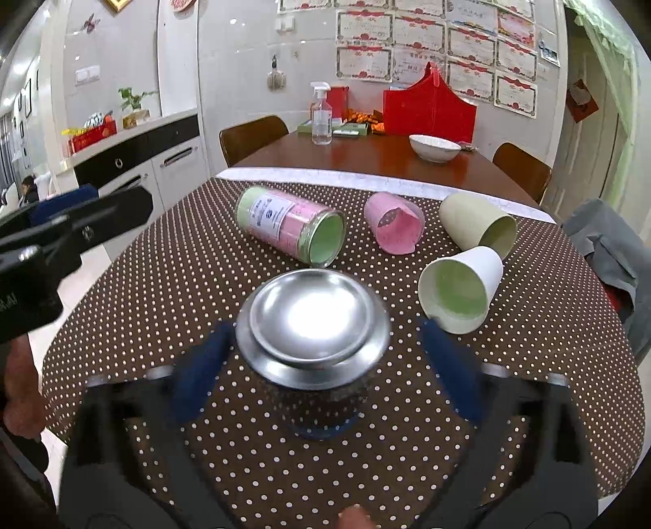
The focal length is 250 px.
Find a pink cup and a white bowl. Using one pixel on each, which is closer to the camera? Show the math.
Pink cup: pixel (392, 224), depth ≈ 30.4 cm
White bowl: pixel (433, 147), depth ≈ 62.7 cm
Depths: 30.4 < 62.7
Closer to the camera: pink cup
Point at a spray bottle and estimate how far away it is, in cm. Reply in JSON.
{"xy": [320, 116], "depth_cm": 73.7}
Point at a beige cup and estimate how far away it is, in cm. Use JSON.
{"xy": [478, 224], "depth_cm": 25.8}
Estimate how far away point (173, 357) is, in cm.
18.4
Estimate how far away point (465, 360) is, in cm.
7.5
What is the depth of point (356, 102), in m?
1.090
